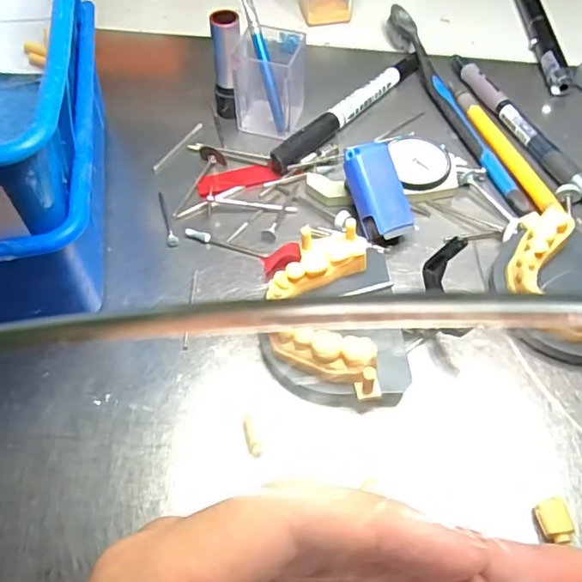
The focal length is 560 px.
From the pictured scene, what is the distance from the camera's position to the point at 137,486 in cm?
21.1

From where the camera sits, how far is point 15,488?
0.210m

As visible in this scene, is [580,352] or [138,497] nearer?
[138,497]

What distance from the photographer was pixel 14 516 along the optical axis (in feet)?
0.675

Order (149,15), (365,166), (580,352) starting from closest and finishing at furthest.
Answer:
(580,352) < (365,166) < (149,15)

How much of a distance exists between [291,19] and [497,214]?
0.738 feet

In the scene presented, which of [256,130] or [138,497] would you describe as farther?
[256,130]

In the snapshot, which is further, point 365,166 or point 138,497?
point 365,166

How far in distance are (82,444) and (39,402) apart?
2.9cm

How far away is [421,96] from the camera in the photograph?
352 mm

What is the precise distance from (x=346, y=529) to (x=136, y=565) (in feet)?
0.156

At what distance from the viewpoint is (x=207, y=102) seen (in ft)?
1.149

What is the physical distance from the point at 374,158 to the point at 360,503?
179 mm

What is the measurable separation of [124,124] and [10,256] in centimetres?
16.4

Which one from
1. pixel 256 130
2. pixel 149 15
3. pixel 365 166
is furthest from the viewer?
pixel 149 15

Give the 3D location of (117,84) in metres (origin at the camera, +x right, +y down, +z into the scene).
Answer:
(-0.112, -0.133, 0.361)

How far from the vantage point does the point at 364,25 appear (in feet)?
1.326

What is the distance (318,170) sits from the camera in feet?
1.011

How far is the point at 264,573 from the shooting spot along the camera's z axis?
125mm

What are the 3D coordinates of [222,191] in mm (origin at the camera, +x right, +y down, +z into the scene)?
(-37, -53, 301)

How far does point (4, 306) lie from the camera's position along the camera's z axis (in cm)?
23.0

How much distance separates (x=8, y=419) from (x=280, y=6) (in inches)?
13.57

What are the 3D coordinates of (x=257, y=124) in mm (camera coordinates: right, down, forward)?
(-20, -99, 335)
